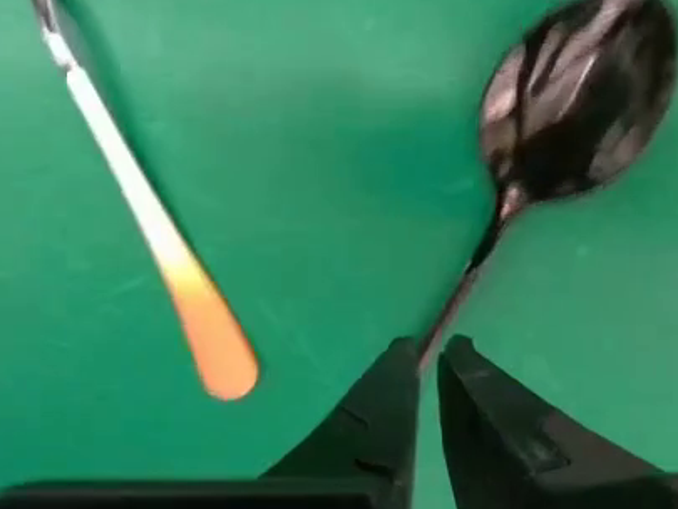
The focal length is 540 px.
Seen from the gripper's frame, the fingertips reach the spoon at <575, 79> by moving 36 mm right, 55 mm up and 47 mm forward.
